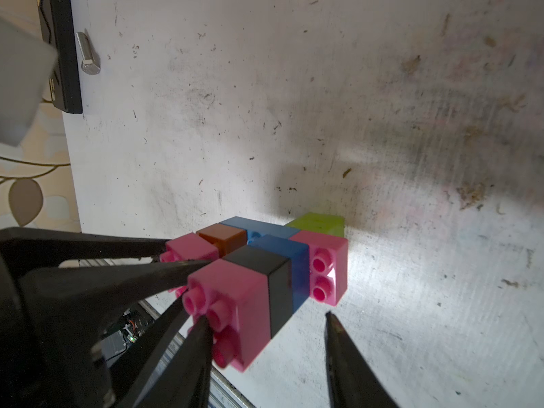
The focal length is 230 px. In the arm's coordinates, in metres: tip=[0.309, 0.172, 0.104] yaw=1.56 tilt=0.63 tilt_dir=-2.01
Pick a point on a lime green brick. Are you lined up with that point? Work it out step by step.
Lime green brick: pixel (317, 224)
Spot straight below the gripper: (316, 276)
Gap right in the picture ≈ -0.015 m
Gap up in the picture ≈ 0.016 m
Picture right, in the arm's axes = (cos(yaw), sin(yaw)) = (cos(1.56), sin(1.56)) = (0.011, 1.000)
Picture up, in the arm's axes = (-sin(yaw), cos(yaw)) = (-1.000, 0.011)
Move = gap right × picture right + gap up × picture up = -0.015 × (0.011, 1.000) + 0.016 × (-1.000, 0.011) = (-0.016, -0.015) m
Goal = tip + move = (0.309, 0.172) + (-0.016, -0.015) = (0.293, 0.157) m
Length of the move = √((-0.016)² + (-0.015)²) = 0.022 m
Lined up (within 0.02 m)? 0.022 ≥ 0.02, so no
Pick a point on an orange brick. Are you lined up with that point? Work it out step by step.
Orange brick: pixel (220, 235)
Spot straight below the gripper: (316, 276)
Gap right in the picture ≈ -0.068 m
Gap up in the picture ≈ 0.011 m
Picture right, in the arm's axes = (cos(yaw), sin(yaw)) = (cos(1.56), sin(1.56)) = (0.011, 1.000)
Picture up, in the arm's axes = (-sin(yaw), cos(yaw)) = (-1.000, 0.011)
Move = gap right × picture right + gap up × picture up = -0.068 × (0.011, 1.000) + 0.011 × (-1.000, 0.011) = (-0.012, -0.068) m
Goal = tip + move = (0.309, 0.172) + (-0.012, -0.068) = (0.297, 0.104) m
Length of the move = √((-0.012)² + (-0.068)²) = 0.069 m
Lined up (within 0.02 m)? 0.069 ≥ 0.02, so no
